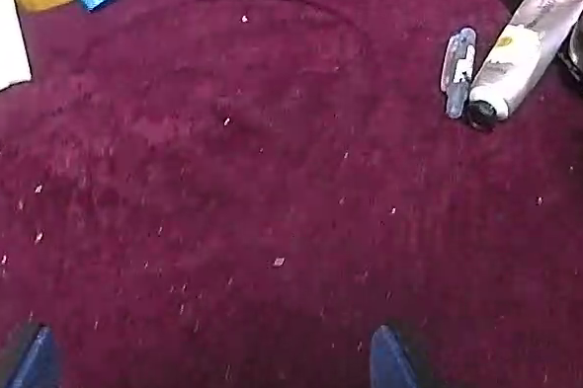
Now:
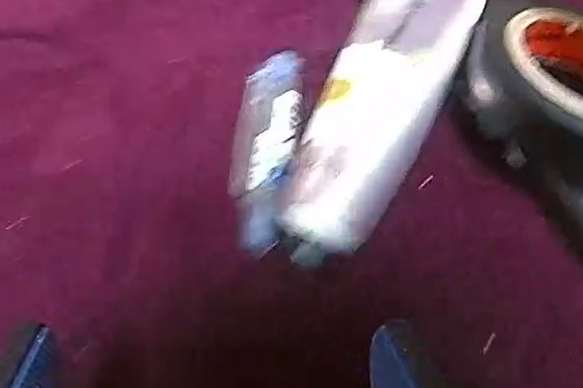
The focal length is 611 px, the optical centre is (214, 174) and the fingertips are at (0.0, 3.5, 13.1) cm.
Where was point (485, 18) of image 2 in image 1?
[579, 22]
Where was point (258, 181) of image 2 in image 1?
[456, 80]
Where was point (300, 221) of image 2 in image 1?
[482, 94]
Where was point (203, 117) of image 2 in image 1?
[417, 55]
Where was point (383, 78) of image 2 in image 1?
[525, 41]
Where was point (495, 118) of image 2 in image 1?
[580, 69]
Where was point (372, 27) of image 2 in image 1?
[518, 19]
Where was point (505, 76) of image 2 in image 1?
out of view
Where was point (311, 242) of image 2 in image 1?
[487, 103]
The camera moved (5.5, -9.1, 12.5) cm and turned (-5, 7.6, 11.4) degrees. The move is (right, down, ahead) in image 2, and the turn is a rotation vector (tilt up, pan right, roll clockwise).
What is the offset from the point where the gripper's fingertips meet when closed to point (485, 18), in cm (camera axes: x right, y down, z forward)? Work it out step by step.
In image 1: (579, 22)
Lens distortion: too large to triangulate
Estimated depth: about 14.7 cm
Right of the camera: about 7.2 cm
Down from the camera: about -4.2 cm
Offset = (right, down, depth) - fingertips = (7.2, -4.2, 14.7) - (0.0, 3.5, 13.1) = (7.2, -7.7, 1.6) cm
Between the fingers? no
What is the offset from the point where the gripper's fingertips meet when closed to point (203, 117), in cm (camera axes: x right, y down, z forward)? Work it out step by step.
In image 1: (417, 55)
Lens distortion: too large to triangulate
Estimated depth: about 19.8 cm
Right of the camera = (x - centre x) * depth / focal length = (203 - 214) * 19.8 / 611 = -0.4 cm
Down from the camera = (y - centre y) * depth / focal length = (117 - 174) * 19.8 / 611 = -1.8 cm
Offset = (right, down, depth) - fingertips = (-0.4, -1.8, 19.8) - (0.0, 3.5, 13.1) = (-0.4, -5.3, 6.7) cm
Between the fingers? no
